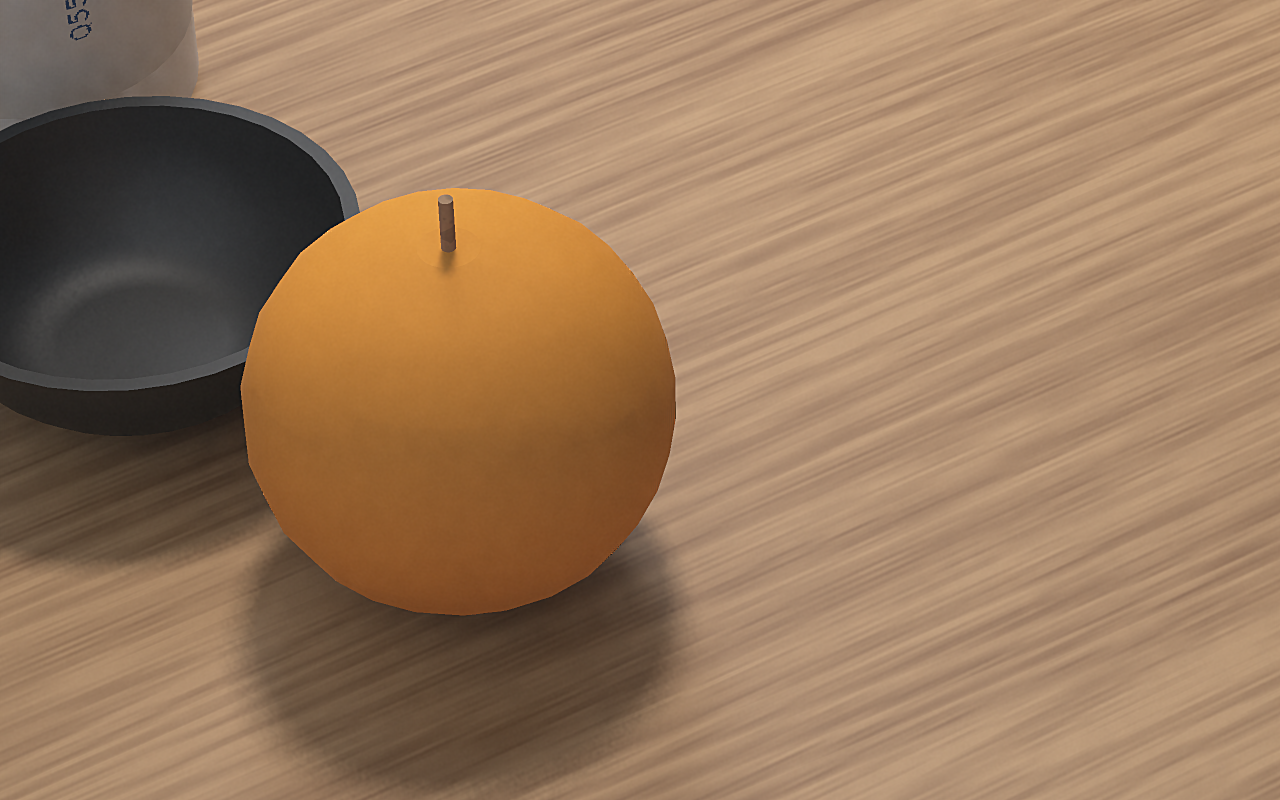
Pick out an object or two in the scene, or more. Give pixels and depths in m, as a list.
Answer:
- bowl [148, 255]: 0.790 m

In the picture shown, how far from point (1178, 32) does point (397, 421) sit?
0.235m

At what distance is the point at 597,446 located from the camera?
68.7 centimetres

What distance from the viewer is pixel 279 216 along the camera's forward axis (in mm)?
782

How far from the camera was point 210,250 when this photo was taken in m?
0.789

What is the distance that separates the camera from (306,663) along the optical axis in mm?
716

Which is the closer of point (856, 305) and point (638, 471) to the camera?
point (638, 471)

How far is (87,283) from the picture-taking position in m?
0.787

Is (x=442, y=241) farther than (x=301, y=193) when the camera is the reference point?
No

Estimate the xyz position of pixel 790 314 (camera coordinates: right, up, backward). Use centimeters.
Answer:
(2.8, 1.6, -78.2)

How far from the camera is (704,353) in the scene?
2.539ft

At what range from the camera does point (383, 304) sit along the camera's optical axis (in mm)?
684

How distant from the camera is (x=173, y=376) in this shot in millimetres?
728

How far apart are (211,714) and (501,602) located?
5.3 centimetres

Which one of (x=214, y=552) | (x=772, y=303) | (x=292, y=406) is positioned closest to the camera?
(x=292, y=406)

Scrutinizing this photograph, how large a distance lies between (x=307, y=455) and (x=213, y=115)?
0.119 m

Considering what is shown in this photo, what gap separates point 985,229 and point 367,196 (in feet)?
0.391

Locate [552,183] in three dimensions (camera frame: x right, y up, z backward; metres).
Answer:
(-0.017, 0.042, -0.813)
